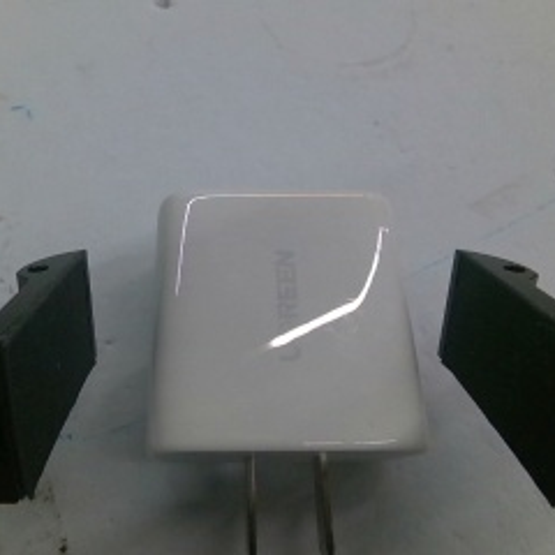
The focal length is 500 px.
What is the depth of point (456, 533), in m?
0.100
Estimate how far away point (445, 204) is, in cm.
13.1
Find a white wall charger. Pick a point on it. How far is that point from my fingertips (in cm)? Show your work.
Where the fingertips would meet: at (267, 310), depth: about 11.4 cm
White wall charger: at (287, 324), depth: about 8.7 cm
Ahead = object depth - fingertip depth = 8.7 - 11.4 = -2.7 cm
Right of the fingertips: about 0.1 cm
Down from the fingertips: about 0.1 cm
Total distance = sqrt(ahead^2 + right^2 + down^2) = sqrt((-2.7)^2 + 0.1^2 + 0.1^2) = 2.7 cm
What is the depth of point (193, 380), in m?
0.082
